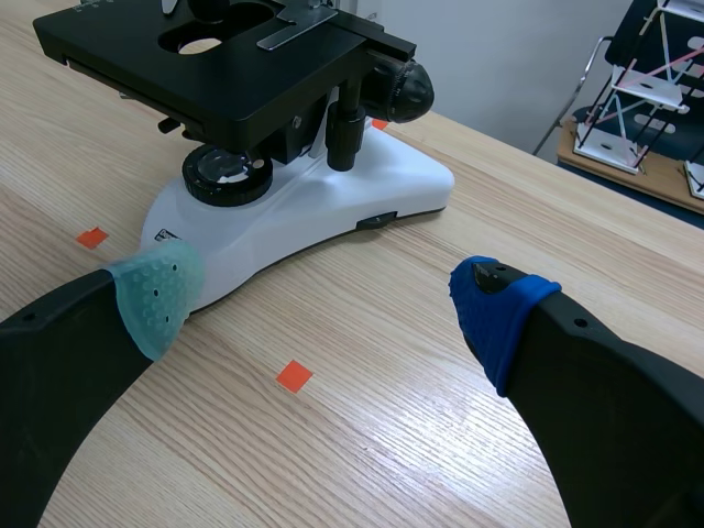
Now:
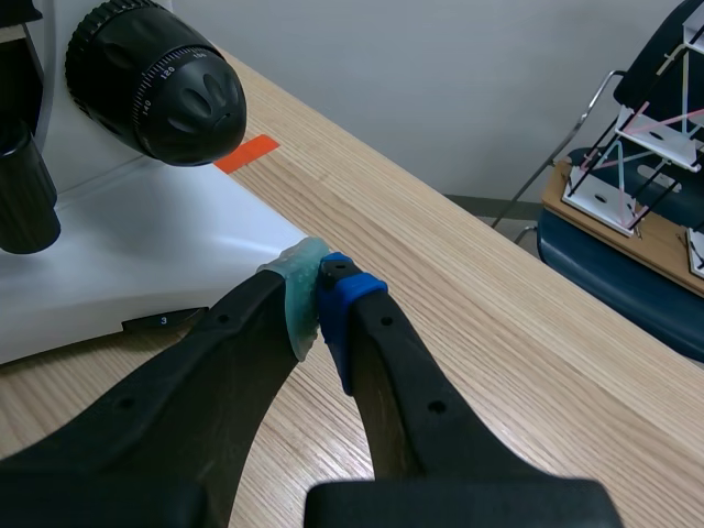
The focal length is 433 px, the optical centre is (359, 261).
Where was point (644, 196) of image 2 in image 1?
[642, 139]
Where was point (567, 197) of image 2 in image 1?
[577, 149]
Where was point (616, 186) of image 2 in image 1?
[618, 134]
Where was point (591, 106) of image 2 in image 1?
[587, 69]
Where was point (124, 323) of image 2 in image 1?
[358, 223]
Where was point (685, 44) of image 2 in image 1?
[659, 7]
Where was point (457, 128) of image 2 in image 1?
[471, 105]
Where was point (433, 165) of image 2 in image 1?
hidden
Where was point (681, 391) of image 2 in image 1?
[684, 240]
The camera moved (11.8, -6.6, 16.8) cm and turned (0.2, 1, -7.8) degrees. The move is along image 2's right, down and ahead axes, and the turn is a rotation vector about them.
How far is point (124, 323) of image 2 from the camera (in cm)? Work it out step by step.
Same point in image 1: (358, 223)
Lens distortion: small
Without the rotation = (358, 223) rotated by (-0.2, -1, 7.8) degrees = (356, 224)
Disparity in x = 356 - 124 = 232 px
Pixels from centre = 356 - 359 = -3 px
Depth = (focal length * move right - pixels from centre * move ahead) / disparity = (433 * 11.8 - (-3) * 16.8) / 232 = (5109.4 - (-50.4)) / 232 = 5159.8 / 232 = 22.2 cm
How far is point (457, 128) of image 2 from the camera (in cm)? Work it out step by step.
Same point in image 1: (471, 105)
Lens distortion: small
Without the rotation = (471, 105) rotated by (-0.2, -1, 7.8) degrees = (483, 123)
Disparity in x = 483 - 457 = 26 px
Pixels from centre = 483 - 359 = 124 px
Depth = (focal length * move right - pixels from centre * move ahead) / disparity = (433 * 11.8 - 124 * 16.8) / 26 = (5109.4 - 2083.2) / 26 = 3026.2 / 26 = 116.4 cm
